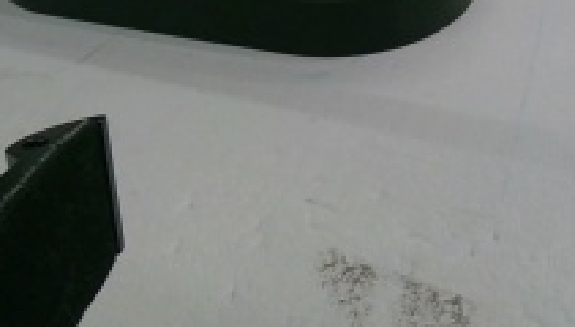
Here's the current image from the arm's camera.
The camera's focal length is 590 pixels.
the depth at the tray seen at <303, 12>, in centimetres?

25.7

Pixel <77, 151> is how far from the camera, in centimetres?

8.4

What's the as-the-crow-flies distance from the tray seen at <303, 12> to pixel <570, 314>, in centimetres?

15.9

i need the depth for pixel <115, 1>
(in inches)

11.7

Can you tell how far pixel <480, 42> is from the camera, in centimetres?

26.9

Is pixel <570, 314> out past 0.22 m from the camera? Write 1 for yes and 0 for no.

0

